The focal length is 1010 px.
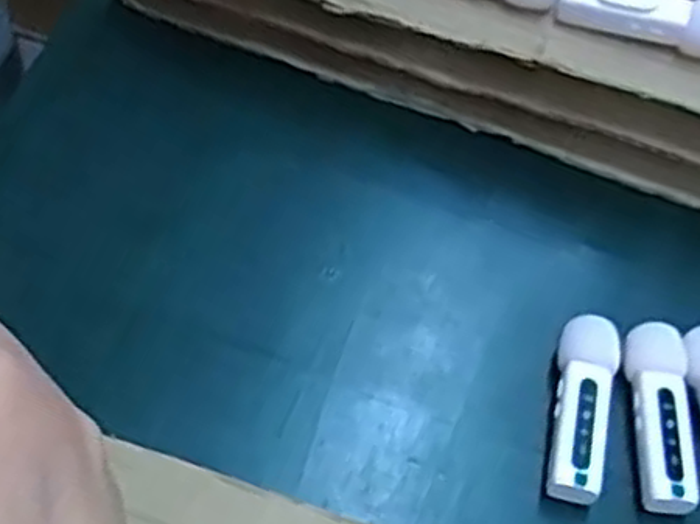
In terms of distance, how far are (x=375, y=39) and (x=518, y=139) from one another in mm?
68

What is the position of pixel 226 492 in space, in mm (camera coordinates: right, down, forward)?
(-35, 65, 279)

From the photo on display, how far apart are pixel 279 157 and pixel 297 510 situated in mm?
155

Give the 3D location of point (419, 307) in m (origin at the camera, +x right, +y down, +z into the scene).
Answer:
(0.024, 0.016, 0.359)

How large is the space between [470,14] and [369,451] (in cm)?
17.0

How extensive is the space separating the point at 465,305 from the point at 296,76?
122 millimetres

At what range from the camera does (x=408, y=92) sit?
405mm

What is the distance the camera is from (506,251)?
1.266ft

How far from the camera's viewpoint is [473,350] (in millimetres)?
352

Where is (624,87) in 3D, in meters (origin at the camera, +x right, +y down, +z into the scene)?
(0.098, -0.062, 0.374)

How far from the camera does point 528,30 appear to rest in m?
0.382

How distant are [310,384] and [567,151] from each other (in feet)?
0.472

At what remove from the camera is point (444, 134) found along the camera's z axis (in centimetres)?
41.0

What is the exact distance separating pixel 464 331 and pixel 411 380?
0.096 ft

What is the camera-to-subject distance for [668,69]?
37.5 cm

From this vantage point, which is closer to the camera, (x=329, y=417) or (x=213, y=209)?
(x=329, y=417)

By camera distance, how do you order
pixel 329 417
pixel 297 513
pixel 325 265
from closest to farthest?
pixel 297 513
pixel 329 417
pixel 325 265

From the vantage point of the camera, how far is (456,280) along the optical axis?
37.0 cm

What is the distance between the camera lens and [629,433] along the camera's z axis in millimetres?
333

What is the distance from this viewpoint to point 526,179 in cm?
40.5

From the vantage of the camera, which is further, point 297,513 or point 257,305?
point 257,305

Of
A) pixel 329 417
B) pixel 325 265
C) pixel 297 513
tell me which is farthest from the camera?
pixel 325 265
